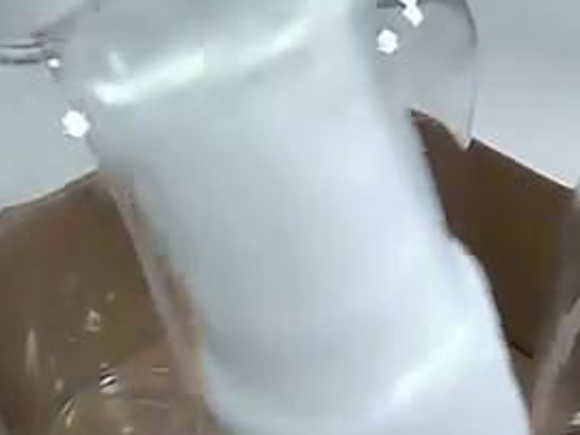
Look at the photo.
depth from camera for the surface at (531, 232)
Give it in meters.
0.213 m
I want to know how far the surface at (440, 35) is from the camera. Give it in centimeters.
17.5 cm
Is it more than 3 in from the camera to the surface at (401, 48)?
Yes
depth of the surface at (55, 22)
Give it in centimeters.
14.4 cm
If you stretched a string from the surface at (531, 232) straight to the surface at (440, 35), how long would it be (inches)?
2.3 in
